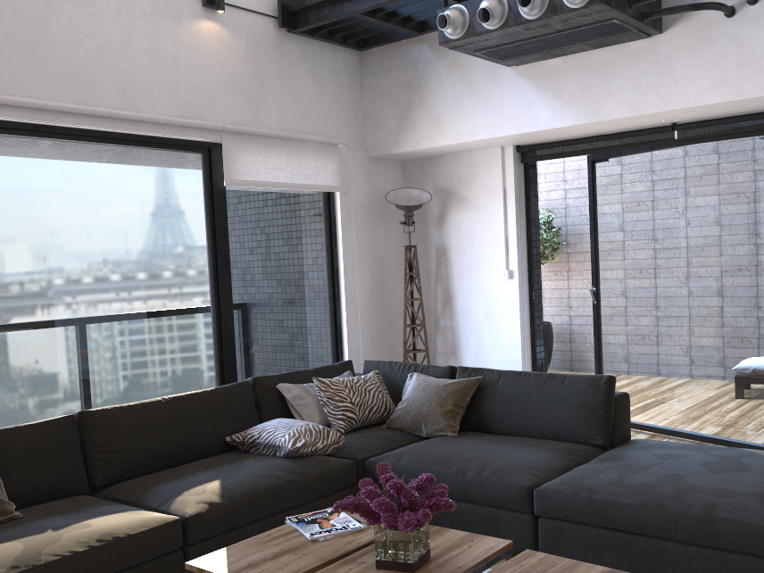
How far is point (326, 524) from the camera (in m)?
2.869
